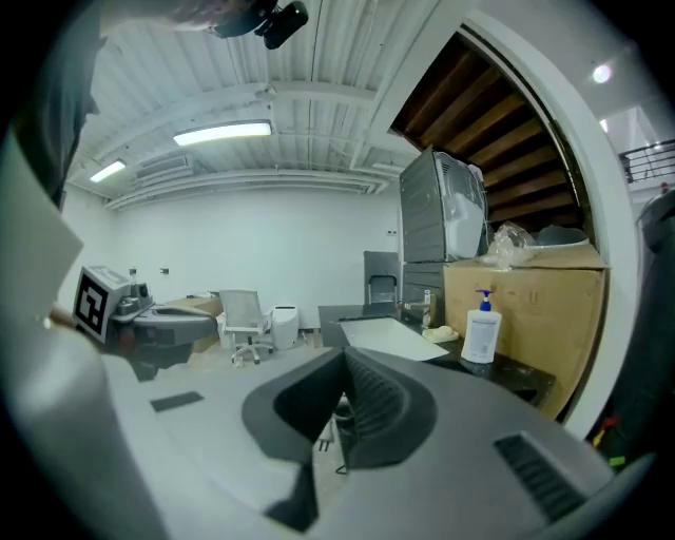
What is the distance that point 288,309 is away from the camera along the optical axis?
2347mm

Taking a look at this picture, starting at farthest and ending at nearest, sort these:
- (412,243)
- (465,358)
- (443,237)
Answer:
1. (412,243)
2. (443,237)
3. (465,358)

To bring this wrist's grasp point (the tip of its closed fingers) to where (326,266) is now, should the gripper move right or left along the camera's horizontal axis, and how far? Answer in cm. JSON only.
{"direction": "left", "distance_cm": 28.7}

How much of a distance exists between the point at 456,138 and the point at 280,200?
274.6 cm

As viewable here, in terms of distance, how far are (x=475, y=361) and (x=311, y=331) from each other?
102.79 inches

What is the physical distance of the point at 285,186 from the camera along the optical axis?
2.500 m

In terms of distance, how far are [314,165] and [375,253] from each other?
1910mm

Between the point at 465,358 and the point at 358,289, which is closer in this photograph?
the point at 465,358

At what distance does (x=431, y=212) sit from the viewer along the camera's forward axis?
39.16 inches

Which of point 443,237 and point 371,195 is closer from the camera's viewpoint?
point 443,237

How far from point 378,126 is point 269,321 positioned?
268.8 cm

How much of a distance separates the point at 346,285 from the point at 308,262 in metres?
0.763

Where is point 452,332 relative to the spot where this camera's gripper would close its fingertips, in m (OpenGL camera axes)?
(0.426, -0.194, -0.410)

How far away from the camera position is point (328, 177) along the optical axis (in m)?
2.394

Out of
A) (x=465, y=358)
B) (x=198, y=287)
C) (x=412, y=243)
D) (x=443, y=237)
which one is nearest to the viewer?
(x=465, y=358)

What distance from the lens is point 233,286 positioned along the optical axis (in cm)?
237.3

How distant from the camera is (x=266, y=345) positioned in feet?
6.259

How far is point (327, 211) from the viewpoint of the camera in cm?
276.5

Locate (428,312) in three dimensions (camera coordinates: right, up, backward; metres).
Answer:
(0.366, -0.191, -0.626)

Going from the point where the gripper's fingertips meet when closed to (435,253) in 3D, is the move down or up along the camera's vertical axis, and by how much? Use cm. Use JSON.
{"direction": "up", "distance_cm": 15.4}

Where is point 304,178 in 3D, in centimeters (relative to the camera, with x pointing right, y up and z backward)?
(-64.4, 146.9, -236.2)

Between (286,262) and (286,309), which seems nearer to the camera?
(286,309)

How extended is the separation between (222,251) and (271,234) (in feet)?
3.089

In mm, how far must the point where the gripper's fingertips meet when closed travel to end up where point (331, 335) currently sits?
511

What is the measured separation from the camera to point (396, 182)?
2.921m

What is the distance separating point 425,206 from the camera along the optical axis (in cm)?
105.4

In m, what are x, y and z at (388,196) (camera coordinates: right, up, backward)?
(0.919, 1.471, -3.031)
